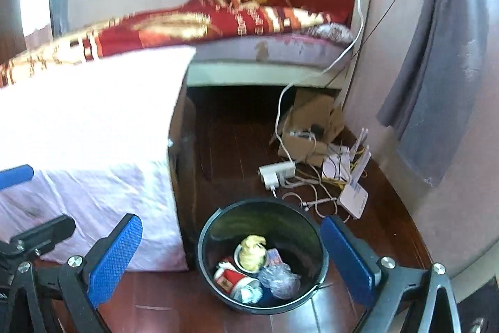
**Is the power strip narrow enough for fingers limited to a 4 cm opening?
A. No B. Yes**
A

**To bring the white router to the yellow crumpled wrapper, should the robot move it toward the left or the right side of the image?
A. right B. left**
B

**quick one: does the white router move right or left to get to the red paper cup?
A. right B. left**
B

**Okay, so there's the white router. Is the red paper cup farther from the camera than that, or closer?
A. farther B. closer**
B

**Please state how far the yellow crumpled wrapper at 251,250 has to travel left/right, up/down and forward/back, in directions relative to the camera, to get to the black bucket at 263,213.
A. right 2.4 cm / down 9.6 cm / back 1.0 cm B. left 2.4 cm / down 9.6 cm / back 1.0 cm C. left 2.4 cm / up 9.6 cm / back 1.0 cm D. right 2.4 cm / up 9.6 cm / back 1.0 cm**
D

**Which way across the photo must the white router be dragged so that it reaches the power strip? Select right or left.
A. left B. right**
A

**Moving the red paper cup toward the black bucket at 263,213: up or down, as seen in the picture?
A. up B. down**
A

